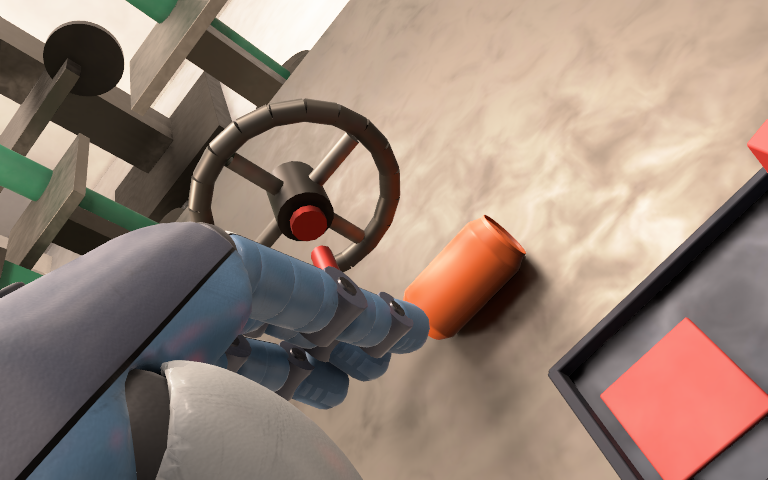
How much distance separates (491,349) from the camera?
0.637 m

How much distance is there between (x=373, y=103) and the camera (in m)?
1.010

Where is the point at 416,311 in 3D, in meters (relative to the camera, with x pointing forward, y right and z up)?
(0.177, 0.009, -0.019)

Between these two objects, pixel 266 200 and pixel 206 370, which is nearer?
pixel 206 370

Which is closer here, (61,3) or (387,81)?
(387,81)

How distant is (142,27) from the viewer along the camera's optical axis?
197.09 inches

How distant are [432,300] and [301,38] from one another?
10.965ft

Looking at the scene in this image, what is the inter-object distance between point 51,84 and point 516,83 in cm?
303.8

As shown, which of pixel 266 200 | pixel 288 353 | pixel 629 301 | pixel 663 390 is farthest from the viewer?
pixel 266 200

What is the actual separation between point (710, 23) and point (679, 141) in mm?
125

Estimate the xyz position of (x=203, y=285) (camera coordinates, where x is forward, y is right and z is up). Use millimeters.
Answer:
(101, -27, -7)

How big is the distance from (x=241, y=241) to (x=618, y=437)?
42.3 cm

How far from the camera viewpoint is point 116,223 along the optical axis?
318.3 centimetres

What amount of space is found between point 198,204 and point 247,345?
0.443 metres

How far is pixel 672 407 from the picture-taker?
1.494 feet

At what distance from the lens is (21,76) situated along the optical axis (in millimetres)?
3714

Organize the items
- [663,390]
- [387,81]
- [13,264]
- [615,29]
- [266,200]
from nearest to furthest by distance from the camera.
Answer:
1. [663,390]
2. [615,29]
3. [387,81]
4. [266,200]
5. [13,264]

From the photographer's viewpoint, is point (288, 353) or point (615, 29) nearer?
point (288, 353)

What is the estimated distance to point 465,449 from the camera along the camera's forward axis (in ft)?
1.993

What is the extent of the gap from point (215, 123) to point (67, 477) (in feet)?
12.679

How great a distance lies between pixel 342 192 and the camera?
0.961 meters

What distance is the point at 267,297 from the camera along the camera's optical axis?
5.14 inches

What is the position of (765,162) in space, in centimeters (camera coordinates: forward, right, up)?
(37.6, 21.2, 4.3)
